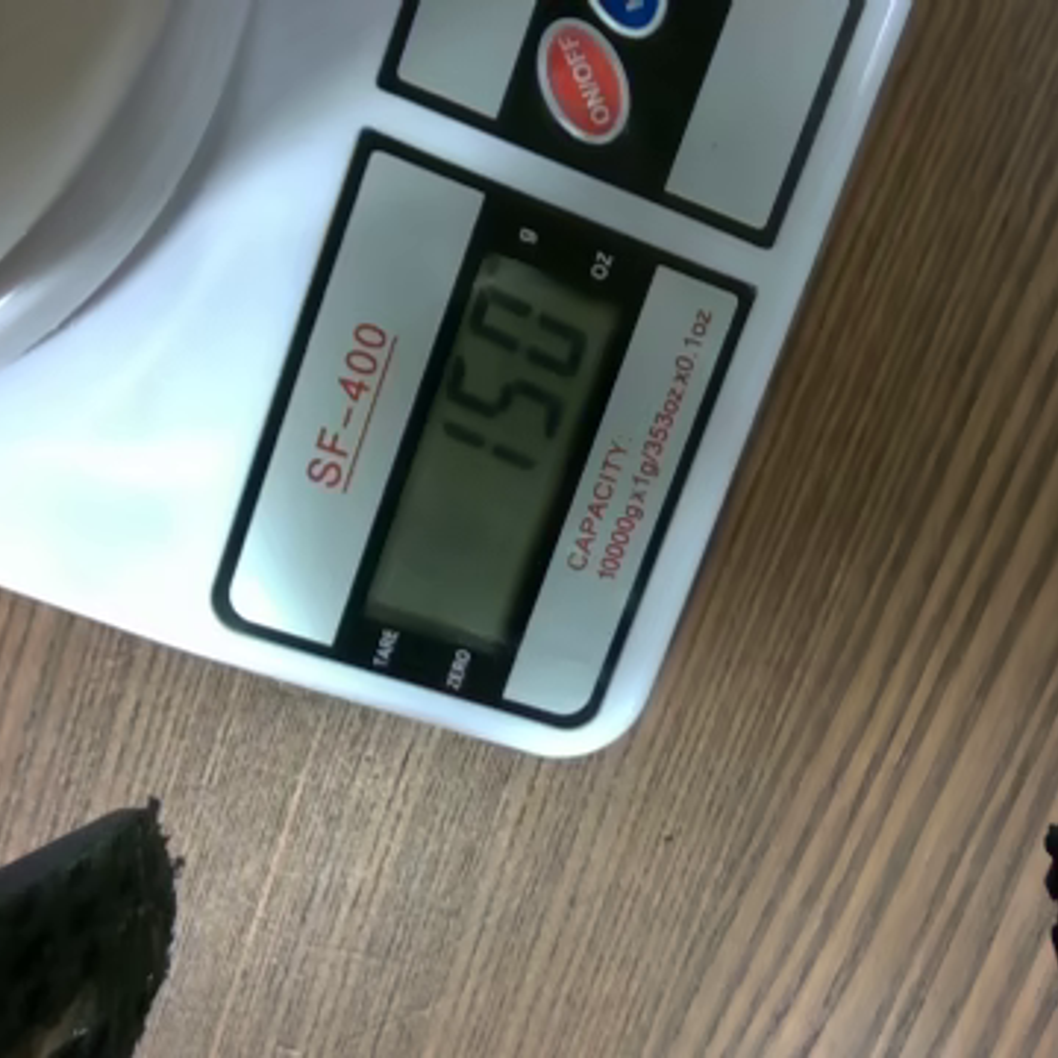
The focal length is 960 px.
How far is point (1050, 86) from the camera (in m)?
0.14
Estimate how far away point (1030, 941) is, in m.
0.16
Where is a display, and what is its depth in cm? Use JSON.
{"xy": [527, 362], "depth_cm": 12.9}
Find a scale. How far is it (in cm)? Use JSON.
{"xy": [351, 459], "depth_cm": 12.7}
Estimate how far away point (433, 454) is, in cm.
12.9
